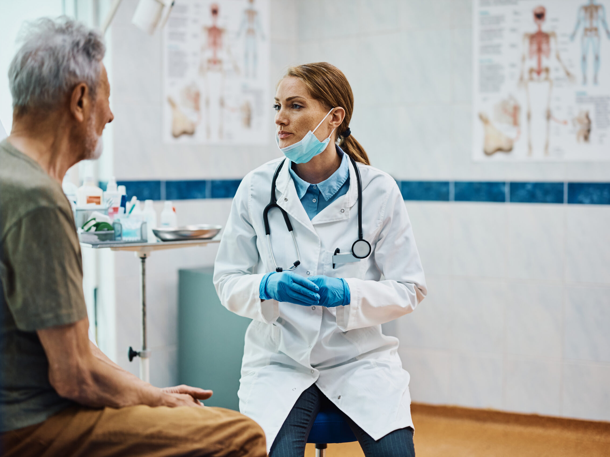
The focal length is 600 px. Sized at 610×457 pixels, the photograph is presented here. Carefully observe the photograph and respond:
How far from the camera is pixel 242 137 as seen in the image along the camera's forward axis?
123 inches

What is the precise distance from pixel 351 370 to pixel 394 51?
1980mm

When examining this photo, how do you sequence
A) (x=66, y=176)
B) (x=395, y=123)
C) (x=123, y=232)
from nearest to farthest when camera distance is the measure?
(x=123, y=232) → (x=66, y=176) → (x=395, y=123)

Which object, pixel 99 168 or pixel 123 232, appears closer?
pixel 123 232

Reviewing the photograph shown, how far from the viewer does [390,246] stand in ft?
5.54

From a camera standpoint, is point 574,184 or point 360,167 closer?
point 360,167

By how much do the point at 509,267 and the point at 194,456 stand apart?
2218 millimetres

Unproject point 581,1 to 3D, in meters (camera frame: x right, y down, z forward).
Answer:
(1.26, -1.04, 2.69)

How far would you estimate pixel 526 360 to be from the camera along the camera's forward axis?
290 centimetres

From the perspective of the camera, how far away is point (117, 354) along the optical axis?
9.32ft

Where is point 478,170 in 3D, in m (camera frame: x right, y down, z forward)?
(0.86, -0.29, 2.94)

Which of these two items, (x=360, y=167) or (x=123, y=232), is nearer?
(x=360, y=167)

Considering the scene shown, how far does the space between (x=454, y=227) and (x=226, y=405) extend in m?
1.41

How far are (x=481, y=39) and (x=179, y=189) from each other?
165 cm

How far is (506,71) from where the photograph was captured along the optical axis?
112 inches

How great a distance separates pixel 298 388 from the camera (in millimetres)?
1586

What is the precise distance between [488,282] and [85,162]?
6.67 ft

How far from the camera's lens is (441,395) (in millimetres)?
3077

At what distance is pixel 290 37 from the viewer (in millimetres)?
3281

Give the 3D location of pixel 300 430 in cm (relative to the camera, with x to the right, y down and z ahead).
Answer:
(-1, 52, 154)

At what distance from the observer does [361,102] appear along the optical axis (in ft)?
10.4

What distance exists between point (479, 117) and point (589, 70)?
1.72 ft

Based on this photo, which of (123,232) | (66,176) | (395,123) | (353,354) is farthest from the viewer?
(395,123)
